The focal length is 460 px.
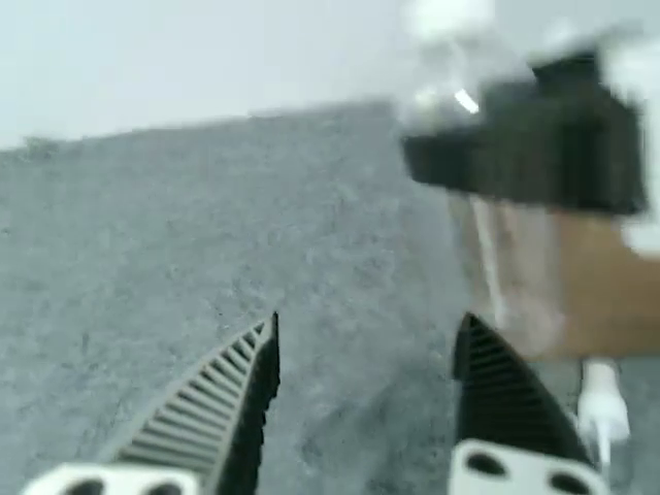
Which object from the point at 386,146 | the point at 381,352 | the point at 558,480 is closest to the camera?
the point at 558,480

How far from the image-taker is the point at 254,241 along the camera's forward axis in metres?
0.324

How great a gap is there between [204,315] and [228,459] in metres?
0.219

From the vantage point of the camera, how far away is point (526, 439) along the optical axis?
81mm

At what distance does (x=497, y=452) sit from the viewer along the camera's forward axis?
0.074 metres

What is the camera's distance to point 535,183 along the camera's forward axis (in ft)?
0.377

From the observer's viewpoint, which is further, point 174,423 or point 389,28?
point 389,28

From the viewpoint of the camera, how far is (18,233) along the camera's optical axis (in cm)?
34.1

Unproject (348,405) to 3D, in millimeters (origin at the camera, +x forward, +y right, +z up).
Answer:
(250, 10, -83)

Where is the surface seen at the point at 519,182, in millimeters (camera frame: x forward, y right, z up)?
(116, 47, 17)

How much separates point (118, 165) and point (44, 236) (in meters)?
0.085

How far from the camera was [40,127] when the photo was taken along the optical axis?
476 millimetres

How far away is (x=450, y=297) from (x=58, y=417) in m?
0.234

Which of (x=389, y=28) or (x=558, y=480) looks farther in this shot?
(x=389, y=28)

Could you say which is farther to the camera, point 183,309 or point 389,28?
point 389,28

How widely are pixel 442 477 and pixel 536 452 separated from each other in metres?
0.168

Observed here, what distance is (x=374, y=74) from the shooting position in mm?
486

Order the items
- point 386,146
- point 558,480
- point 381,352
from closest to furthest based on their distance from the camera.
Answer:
point 558,480 → point 381,352 → point 386,146

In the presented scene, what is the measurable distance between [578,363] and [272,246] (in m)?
0.198

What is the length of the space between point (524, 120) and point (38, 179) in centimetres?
39.1

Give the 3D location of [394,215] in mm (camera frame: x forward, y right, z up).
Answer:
(333, 47, 26)

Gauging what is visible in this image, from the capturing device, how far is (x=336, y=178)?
0.364 meters

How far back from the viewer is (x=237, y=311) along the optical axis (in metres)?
0.289
